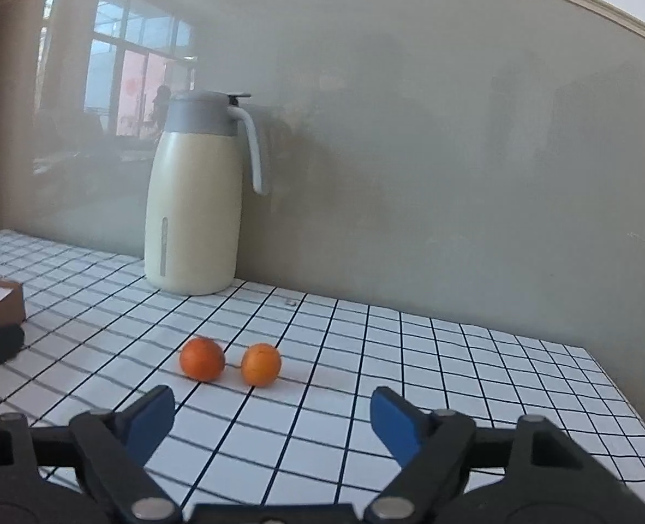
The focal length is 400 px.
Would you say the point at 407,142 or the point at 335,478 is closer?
the point at 335,478

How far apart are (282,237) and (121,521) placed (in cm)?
57.1

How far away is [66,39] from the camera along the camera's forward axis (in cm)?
58.1

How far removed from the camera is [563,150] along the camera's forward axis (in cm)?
51.8

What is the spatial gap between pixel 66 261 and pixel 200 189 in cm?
28.4

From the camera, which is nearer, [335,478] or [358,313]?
[335,478]

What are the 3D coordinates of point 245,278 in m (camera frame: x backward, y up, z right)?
(-0.634, -0.025, -0.121)

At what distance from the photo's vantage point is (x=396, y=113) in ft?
1.796

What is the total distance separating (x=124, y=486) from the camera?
55 mm

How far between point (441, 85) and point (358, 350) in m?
0.382

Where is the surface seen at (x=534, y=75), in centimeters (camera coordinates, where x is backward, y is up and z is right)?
(-49.9, 28.0, 32.0)

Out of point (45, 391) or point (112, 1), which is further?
point (112, 1)

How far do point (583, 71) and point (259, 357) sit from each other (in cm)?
61.5

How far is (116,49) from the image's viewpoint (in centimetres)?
57.7

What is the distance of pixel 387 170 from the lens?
569 mm

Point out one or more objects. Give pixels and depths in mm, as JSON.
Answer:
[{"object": "cream thermos jug", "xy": [197, 198], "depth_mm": 494}, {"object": "shallow brown box", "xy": [9, 302], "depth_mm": 337}]

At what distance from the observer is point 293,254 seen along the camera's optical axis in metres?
0.615

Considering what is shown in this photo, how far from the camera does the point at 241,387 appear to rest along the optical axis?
356mm
